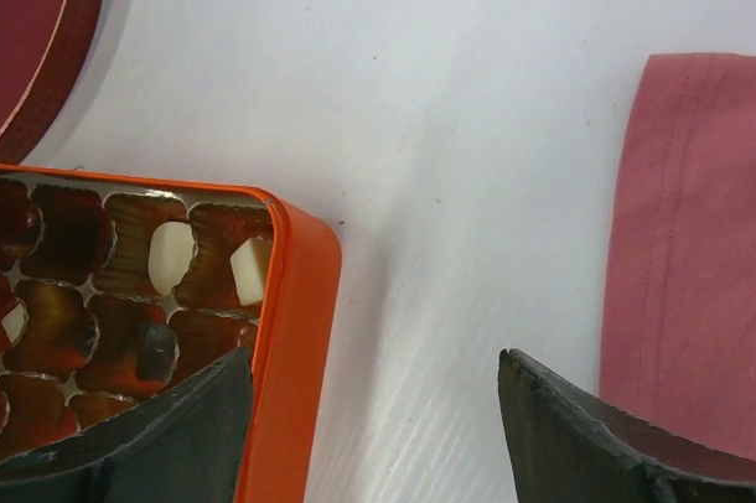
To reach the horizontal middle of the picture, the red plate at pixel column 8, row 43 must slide right.
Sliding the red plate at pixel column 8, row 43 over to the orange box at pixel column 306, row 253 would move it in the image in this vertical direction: down.
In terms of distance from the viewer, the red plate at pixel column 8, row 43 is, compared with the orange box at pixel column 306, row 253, farther.
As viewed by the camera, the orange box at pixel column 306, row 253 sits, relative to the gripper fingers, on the left.
